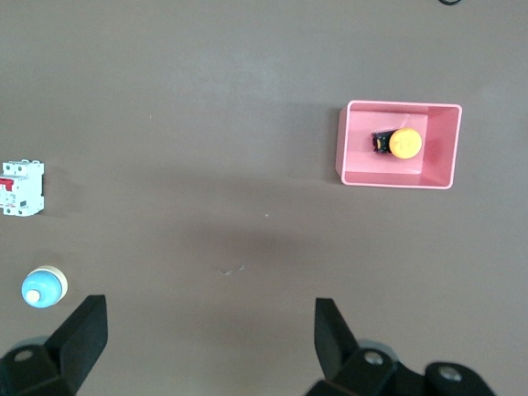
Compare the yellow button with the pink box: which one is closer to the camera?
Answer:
The yellow button.
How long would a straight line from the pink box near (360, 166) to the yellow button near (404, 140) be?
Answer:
About 96 mm.
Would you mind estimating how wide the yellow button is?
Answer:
About 39 mm.
